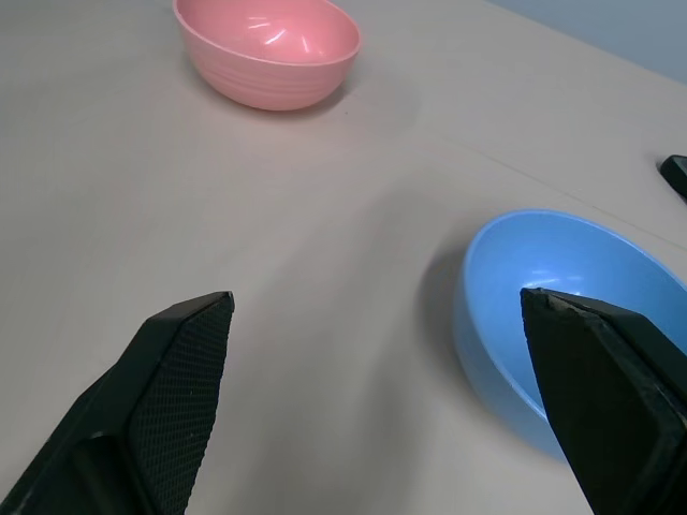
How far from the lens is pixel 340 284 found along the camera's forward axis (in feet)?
0.766

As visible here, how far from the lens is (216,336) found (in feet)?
0.298

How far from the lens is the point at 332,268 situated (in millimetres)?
239

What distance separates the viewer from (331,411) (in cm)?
18.7

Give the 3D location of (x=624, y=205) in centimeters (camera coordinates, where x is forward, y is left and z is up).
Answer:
(35.6, -24.3, 4.4)

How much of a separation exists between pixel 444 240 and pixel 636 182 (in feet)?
0.792

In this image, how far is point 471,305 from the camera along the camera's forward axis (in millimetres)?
185

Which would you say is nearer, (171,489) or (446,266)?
(171,489)

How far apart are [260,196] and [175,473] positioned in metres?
0.206

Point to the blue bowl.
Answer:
(496, 306)

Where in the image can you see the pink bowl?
[268,49]

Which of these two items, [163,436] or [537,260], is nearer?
[163,436]

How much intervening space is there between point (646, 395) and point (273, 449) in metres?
0.142

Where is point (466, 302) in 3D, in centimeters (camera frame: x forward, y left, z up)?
(18.7, -5.7, -2.0)

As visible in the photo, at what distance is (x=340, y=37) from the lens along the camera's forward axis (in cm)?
33.8

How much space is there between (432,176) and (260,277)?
161mm

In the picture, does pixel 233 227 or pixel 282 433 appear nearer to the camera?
pixel 282 433

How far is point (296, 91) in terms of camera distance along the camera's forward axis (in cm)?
29.5

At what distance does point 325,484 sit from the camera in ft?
0.548
